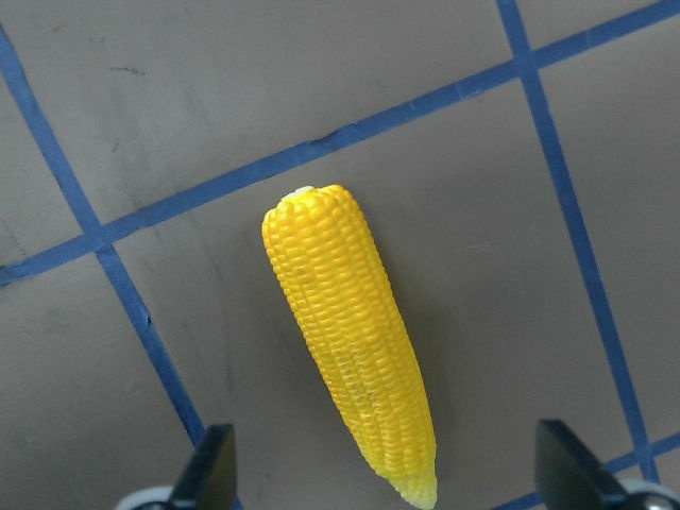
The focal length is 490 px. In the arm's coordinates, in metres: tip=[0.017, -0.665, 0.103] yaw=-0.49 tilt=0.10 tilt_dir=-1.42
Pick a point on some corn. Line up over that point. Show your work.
Corn: at (346, 341)
Where the gripper would land: (360, 354)
Offset right in the picture ≈ -0.006 m
Offset up in the picture ≈ 0.006 m
Picture right, in the arm's axes = (cos(yaw), sin(yaw)) = (cos(-0.49), sin(-0.49)) = (0.882, -0.471)
Picture up, in the arm's axes = (-sin(yaw), cos(yaw)) = (0.471, 0.882)
Move = offset right × picture right + offset up × picture up = -0.006 × (0.882, -0.471) + 0.006 × (0.471, 0.882) = (-0.002, 0.008) m
New position = tip + move = (0.017, -0.665) + (-0.002, 0.008) = (0.015, -0.657) m
Distance to move = √((-0.002)² + 0.008²) = 0.008 m
Lined up before the move (within 0.02 m)? 0.008 < 0.02, so yes
